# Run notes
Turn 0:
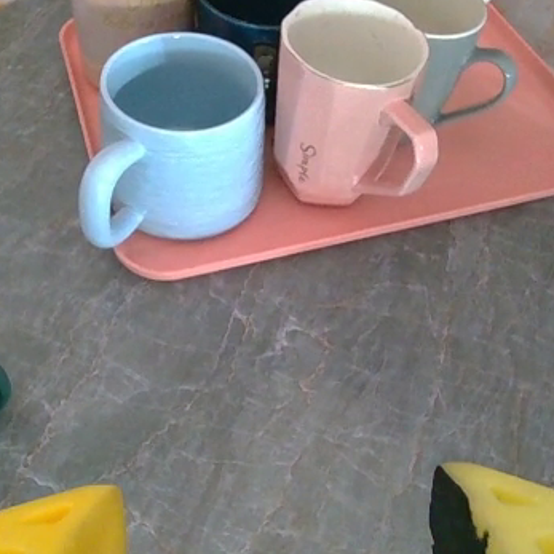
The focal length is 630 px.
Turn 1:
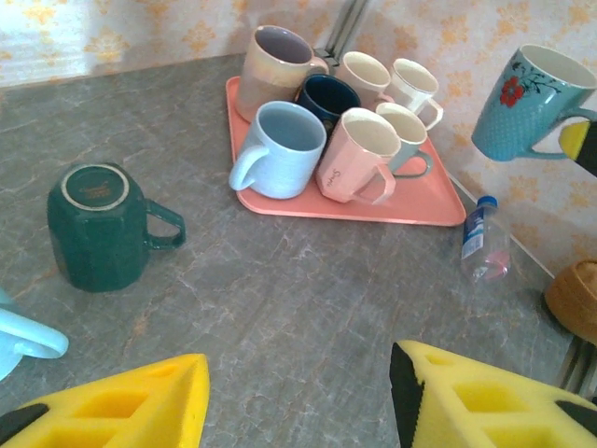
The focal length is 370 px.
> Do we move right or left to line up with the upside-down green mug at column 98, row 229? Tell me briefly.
Left, judging by the image.
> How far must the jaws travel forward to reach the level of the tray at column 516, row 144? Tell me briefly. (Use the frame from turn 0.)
Around 40.4 centimeters to go.
